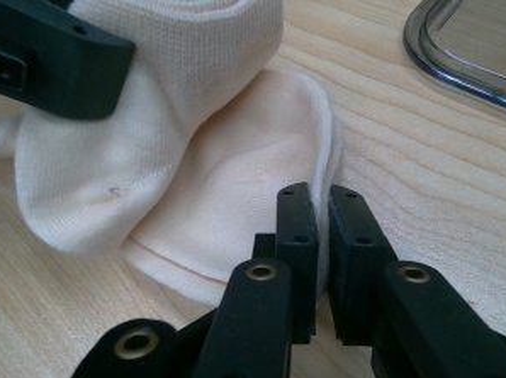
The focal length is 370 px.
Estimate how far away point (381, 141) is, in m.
0.129
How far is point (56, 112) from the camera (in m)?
0.074
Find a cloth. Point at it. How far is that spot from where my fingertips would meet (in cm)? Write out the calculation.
Where the fingertips would meet: at (315, 231), depth: about 11.2 cm
Cloth: at (140, 197), depth: about 9.0 cm
Ahead = object depth - fingertip depth = 9.0 - 11.2 = -2.2 cm
Right of the fingertips: about -4.4 cm
Down from the fingertips: about -1.0 cm
Straight-line distance = sqrt(ahead^2 + right^2 + down^2) = sqrt((-2.2)^2 + (-4.4)^2 + (-1.0)^2) = 5.0 cm
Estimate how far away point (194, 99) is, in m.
0.090
